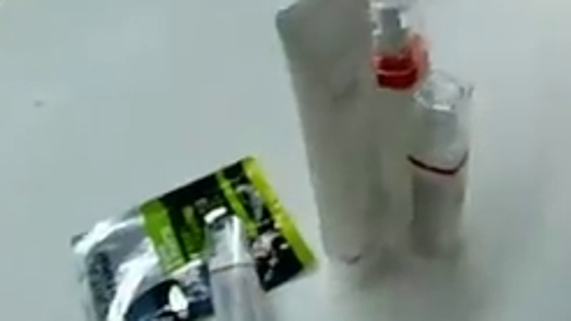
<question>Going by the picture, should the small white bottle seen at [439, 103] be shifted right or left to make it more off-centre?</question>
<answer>Right</answer>
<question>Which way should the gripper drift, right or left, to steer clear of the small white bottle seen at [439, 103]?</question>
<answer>Left</answer>
